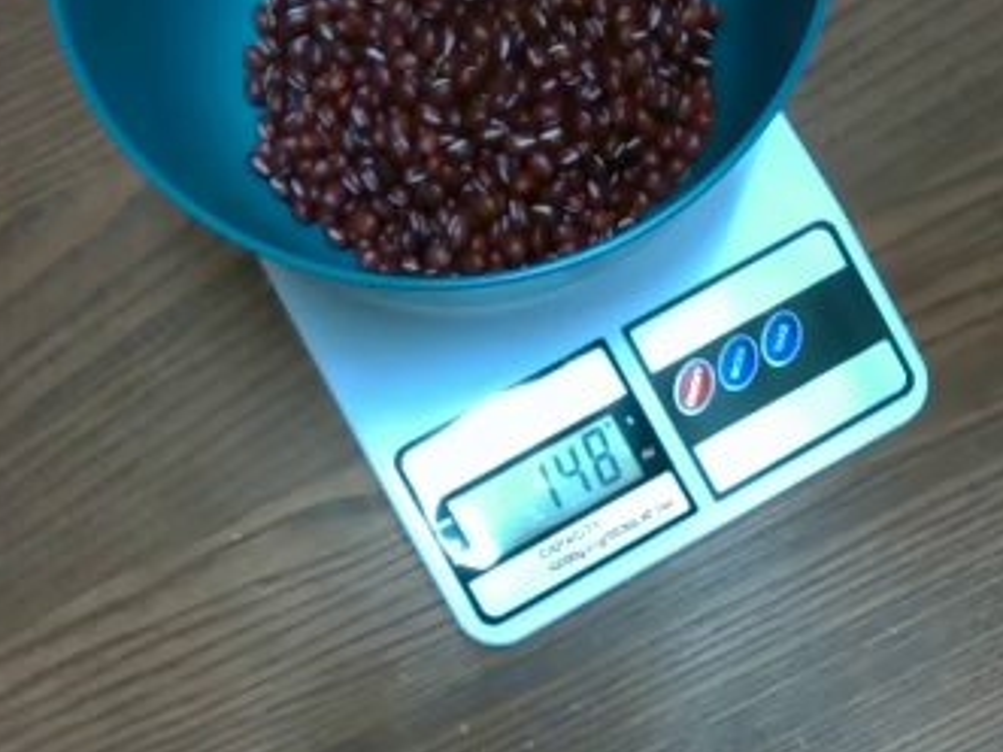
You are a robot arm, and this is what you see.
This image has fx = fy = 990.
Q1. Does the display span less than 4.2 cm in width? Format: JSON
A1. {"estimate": true}

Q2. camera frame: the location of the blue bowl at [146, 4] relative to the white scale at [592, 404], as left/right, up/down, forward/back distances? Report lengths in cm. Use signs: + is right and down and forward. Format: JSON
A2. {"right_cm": -10.5, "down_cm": -9.0, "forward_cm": -4.8}

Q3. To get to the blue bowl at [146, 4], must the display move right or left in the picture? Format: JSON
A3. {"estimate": "left"}

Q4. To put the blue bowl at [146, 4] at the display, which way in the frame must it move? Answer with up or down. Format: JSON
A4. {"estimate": "down"}

